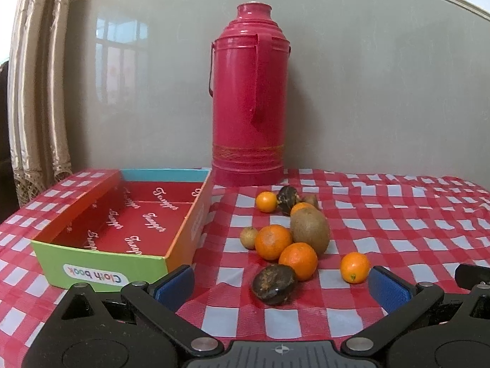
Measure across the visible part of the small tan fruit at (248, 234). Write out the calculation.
True size ≈ 2.6 cm
Opposite edges: (246, 248), (250, 226)
Apparent size = √((250 - 246)² + (248 - 226)²) = 22 px
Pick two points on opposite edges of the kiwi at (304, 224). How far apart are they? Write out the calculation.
True size ≈ 5.0 cm
Opposite edges: (291, 216), (329, 240)
Apparent size = √((329 - 291)² + (240 - 216)²) = 45 px
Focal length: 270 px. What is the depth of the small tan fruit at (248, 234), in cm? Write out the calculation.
Distance = focal length × true size / apparent size = 270 × 2.6 / 22 = 31.9 cm
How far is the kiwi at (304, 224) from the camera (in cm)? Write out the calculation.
Distance = focal length × true size / apparent size = 270 × 5.0 / 45 = 30.0 cm
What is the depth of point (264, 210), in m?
0.402
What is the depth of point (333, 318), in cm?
21.8
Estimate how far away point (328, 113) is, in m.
0.598
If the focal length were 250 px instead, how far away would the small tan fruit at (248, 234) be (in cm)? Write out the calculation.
Distance = focal length × true size / apparent size = 250 × 2.6 / 22 = 29.5 cm
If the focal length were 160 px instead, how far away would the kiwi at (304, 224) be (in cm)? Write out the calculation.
Distance = focal length × true size / apparent size = 160 × 5.0 / 45 = 17.8 cm
